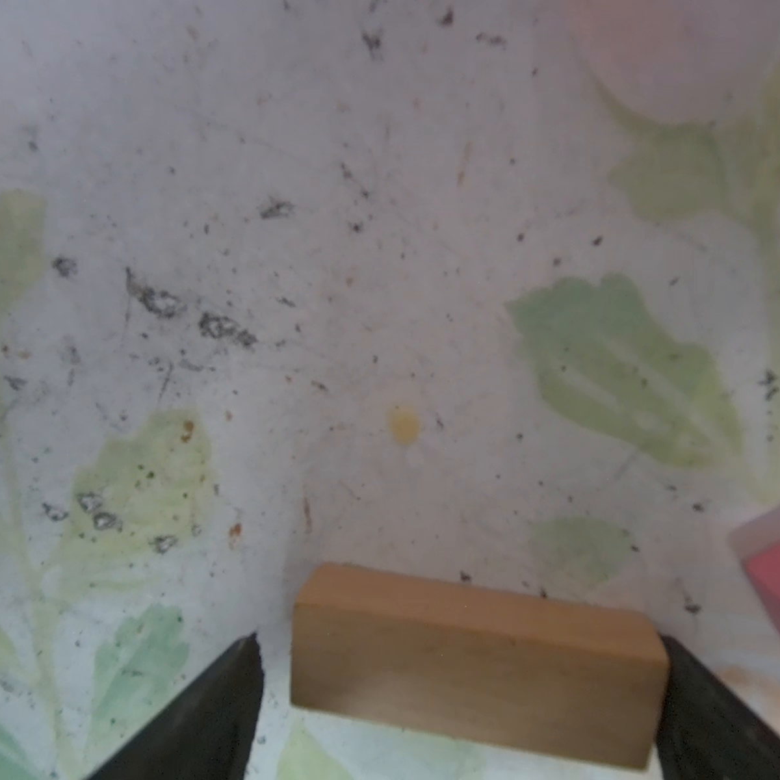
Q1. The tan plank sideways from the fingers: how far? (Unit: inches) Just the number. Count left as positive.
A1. -0.2

